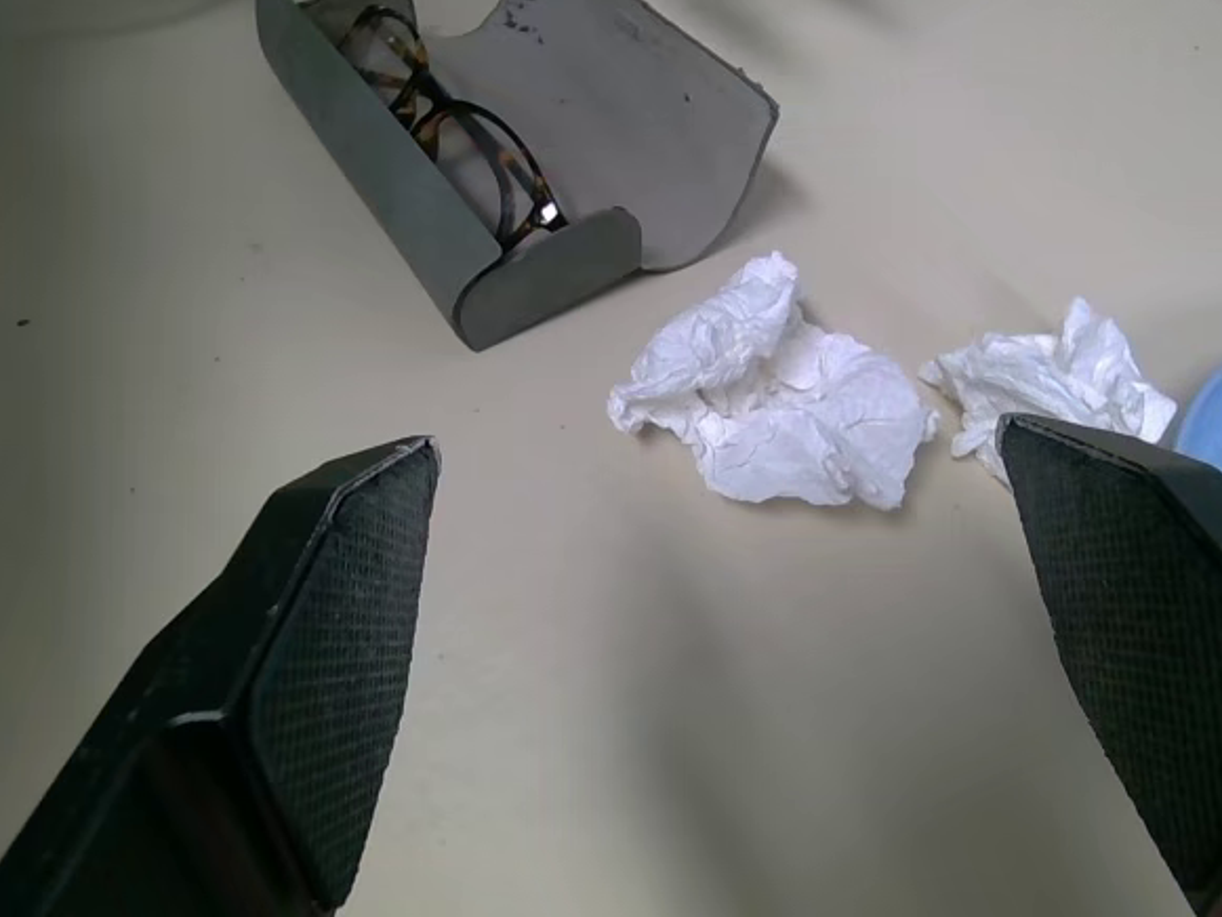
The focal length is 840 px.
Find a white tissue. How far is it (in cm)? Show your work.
Pixel: (785, 411)
Edge pixels: (676, 318), (868, 503)
Span in the image = √((868 - 676)² + (503 - 318)²) = 267 px
Physical span ≈ 6.3 cm
Depth = focal length × physical span / span in the image = 840 × 6.3 / 267 = 19.8 cm
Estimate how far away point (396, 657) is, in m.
0.083
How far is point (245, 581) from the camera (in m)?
0.064
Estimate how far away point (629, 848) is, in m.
0.154
